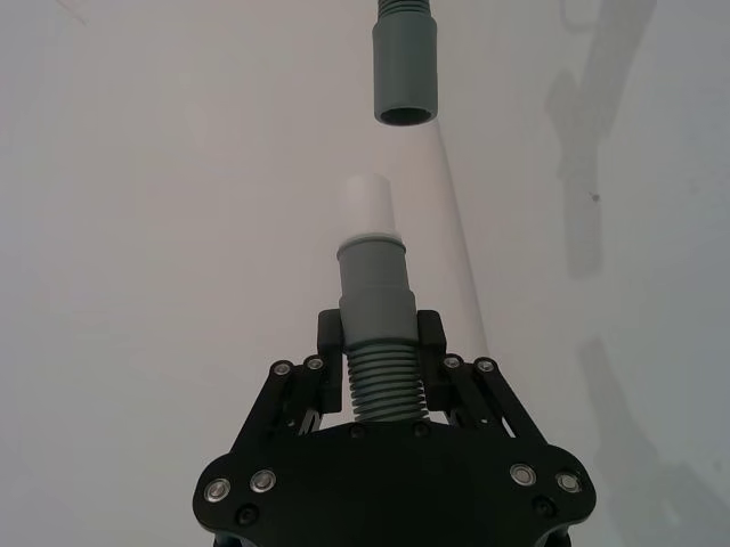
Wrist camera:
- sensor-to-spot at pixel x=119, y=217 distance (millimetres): 423
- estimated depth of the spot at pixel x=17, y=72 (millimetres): 423
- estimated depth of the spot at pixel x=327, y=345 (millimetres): 150
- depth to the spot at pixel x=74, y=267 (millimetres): 406
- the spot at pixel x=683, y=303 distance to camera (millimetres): 208
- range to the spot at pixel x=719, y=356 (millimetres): 194
